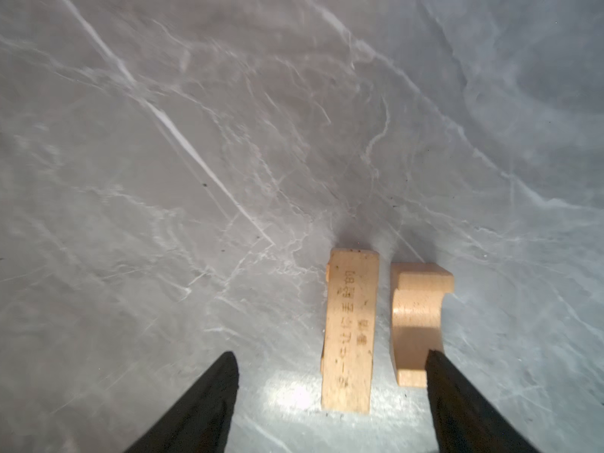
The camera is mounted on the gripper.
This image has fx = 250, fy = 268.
How far in front of the tool tip does the notched tan block at (416, 321) sit along the approach axis, ignoring sideways offset? (Unit: cm) Just the number.

5.2

Exercise: find the lateral displacement from the fingertips to the notched tan block at (416, 321). (Unit: cm) Just the number. Count left as positive.

-5.4

If we only count the gripper's forward direction, how far is the printed tan block at (347, 333) from the fingertips? (Unit: cm) Just the number.

2.8

How much do the fingers need to go left or right to get in line with the printed tan block at (347, 333)? (Unit: cm) Just the number. Positive means left.

-1.0

